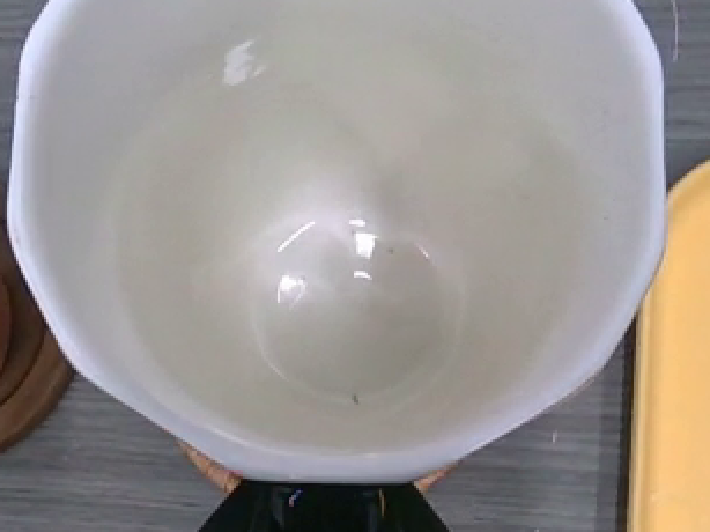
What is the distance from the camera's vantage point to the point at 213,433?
4.39 inches

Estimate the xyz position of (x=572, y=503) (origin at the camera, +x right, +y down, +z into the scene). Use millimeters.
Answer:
(59, 64, 242)

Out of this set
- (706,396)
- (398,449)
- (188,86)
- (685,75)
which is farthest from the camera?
(685,75)

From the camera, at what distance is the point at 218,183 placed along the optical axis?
143 mm

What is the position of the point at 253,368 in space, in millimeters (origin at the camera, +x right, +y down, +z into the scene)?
(-17, 17, 148)

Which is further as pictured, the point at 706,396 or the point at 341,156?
the point at 706,396

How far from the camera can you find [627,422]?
9.71 inches

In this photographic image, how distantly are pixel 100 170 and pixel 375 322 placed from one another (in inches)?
1.98

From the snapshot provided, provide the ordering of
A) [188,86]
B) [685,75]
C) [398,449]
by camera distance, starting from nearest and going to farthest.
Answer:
[398,449] → [188,86] → [685,75]

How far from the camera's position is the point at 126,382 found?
11.2 centimetres

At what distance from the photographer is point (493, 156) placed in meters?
0.137

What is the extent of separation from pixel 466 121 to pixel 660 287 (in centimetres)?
13.4

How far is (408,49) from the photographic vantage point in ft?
0.443

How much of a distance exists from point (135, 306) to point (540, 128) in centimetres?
6.2

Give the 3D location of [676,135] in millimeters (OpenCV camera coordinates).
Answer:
(92, -37, 268)

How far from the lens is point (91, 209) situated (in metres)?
0.124

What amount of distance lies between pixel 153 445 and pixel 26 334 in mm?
49

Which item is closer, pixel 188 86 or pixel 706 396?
pixel 188 86

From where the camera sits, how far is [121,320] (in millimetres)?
124

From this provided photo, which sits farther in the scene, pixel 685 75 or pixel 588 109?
pixel 685 75

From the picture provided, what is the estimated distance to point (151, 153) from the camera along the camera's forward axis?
0.436 ft

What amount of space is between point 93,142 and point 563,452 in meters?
0.167

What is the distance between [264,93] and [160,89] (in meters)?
0.017
